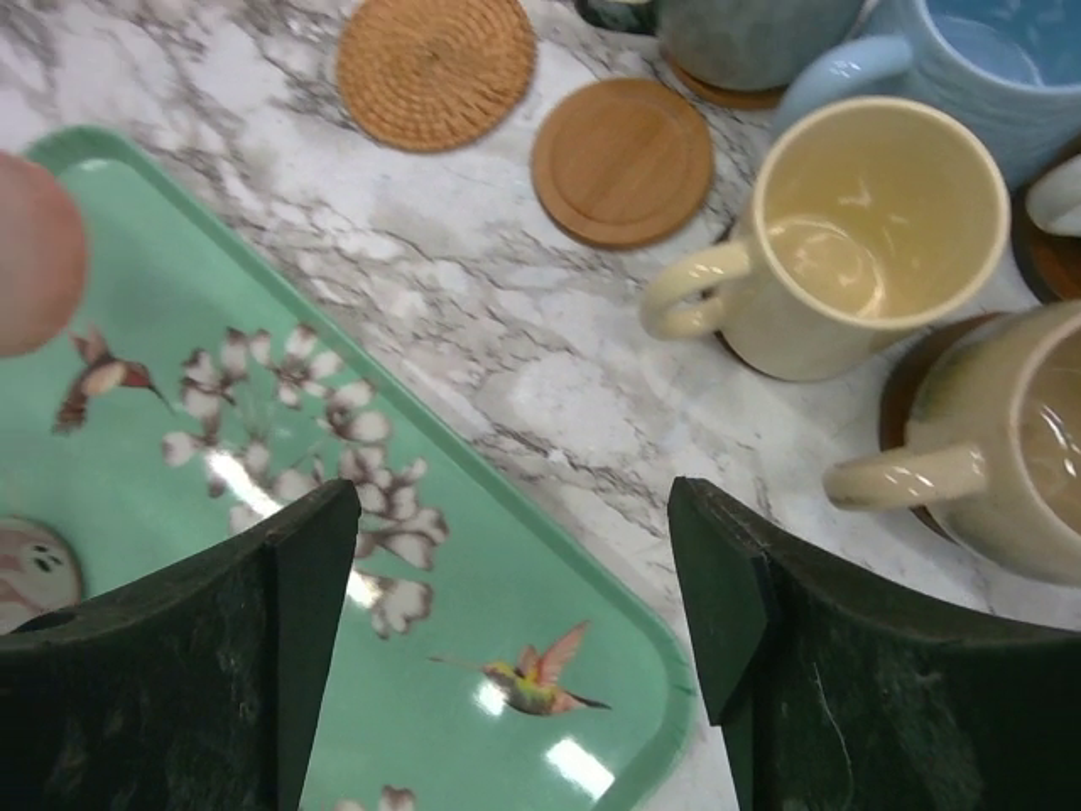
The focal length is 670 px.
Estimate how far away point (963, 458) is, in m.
0.219
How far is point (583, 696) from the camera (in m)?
0.298
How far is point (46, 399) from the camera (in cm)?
34.5
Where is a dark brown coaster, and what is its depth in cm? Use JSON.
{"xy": [902, 384], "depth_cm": 29.9}
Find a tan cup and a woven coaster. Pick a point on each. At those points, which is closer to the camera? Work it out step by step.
Tan cup: at (872, 228), depth ≈ 28.5 cm
Woven coaster: at (433, 71), depth ≈ 34.8 cm
Compare the depths: 28.5 < 34.8
Closer: tan cup
